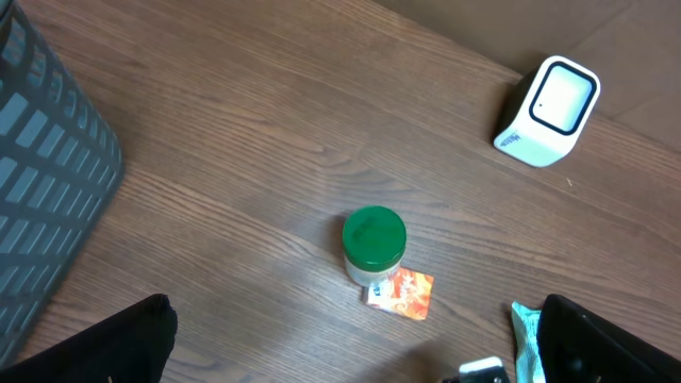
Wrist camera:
### Say how far the tool tip is from the orange packet. [cm] Return JSON.
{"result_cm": 32.9}

### How far must I translate sideways so my jaws align with the green-lidded jar in cm? Return JSON. Count right as positive.
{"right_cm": 3.4}

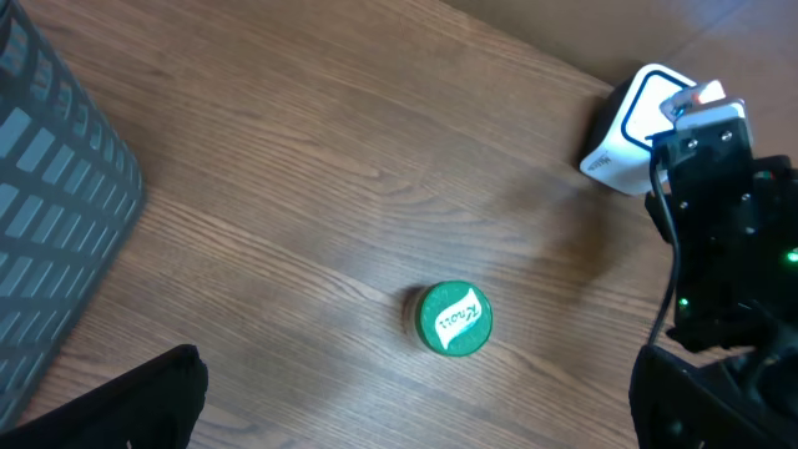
### Say how far the tool tip is from the grey ribbed bin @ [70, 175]. [cm] Return JSON.
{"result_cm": 27.5}

### How far must I translate sideways so my jaws align with the green lid in cm? Return JSON. Use signs: + is right.
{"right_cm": 4.6}

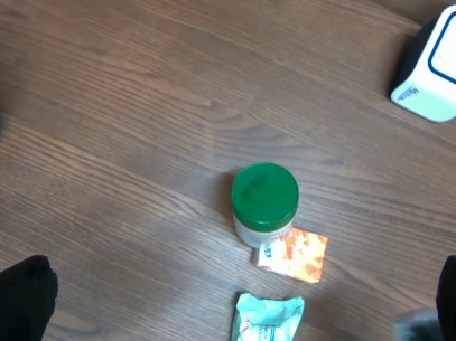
### Say how far the tool tip is from the teal wrapper. [cm] Return JSON.
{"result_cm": 33.1}

### How far must I translate sideways so my jaws align with the orange packet in cm? Return JSON. Use signs: + is right.
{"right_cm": 6.7}

